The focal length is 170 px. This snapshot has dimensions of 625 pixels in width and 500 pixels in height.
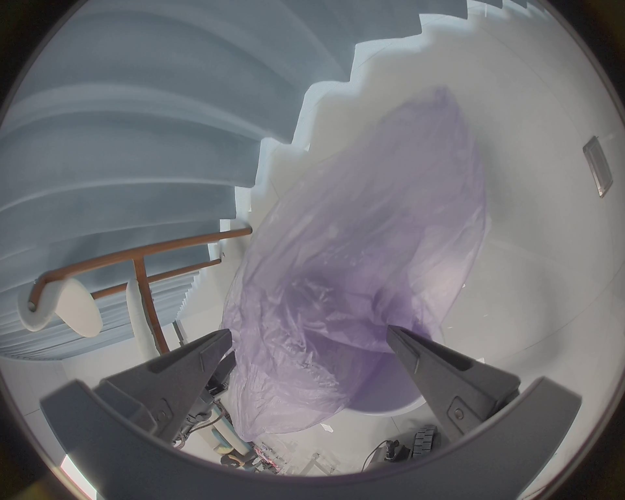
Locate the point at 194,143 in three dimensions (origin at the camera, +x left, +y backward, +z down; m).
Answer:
(0.284, -0.312, -0.259)

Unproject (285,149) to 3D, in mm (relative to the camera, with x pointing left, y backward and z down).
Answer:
(77, -458, -306)

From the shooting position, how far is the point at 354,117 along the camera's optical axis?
1.077 ft

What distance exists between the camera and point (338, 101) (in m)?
0.34

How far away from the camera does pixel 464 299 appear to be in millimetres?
267

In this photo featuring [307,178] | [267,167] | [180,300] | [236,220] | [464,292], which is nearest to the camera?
[464,292]

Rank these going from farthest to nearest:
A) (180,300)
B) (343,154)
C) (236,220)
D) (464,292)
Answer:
(180,300)
(236,220)
(343,154)
(464,292)

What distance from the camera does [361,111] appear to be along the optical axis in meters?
0.32

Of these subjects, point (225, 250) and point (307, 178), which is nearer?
point (307, 178)

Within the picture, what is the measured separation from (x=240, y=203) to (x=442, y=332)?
75.2 cm

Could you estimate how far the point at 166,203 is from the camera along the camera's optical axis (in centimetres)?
39.7

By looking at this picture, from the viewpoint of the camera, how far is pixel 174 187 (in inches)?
15.90

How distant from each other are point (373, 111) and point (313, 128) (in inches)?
6.50

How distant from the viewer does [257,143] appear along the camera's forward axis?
17.75 inches

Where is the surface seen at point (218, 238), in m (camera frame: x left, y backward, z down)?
(0.303, -0.508, -0.039)

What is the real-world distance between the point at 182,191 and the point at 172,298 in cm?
132.9

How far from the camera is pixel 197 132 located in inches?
12.03

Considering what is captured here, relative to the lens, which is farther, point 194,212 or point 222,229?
point 222,229

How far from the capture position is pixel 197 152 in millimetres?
328

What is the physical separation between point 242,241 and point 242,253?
55mm

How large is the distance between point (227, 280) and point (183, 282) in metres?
0.51

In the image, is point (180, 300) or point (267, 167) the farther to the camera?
point (180, 300)

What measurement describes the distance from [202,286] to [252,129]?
3.686 ft
